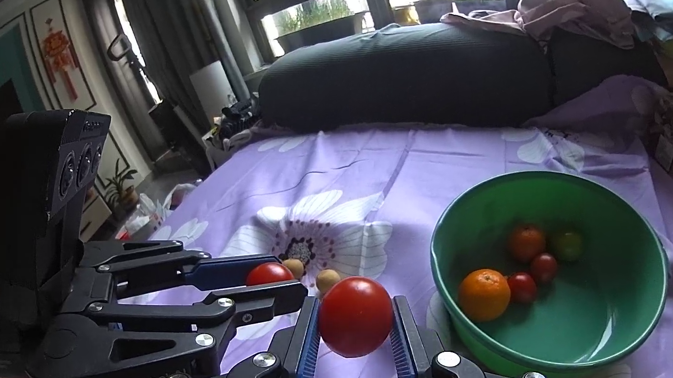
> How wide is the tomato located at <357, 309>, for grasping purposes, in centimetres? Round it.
~3 cm
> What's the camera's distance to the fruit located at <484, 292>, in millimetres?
~215 mm
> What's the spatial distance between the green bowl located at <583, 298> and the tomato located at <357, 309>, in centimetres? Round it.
~24 cm
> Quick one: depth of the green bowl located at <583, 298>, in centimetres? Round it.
~21 cm
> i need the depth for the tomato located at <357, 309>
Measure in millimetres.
~104 mm
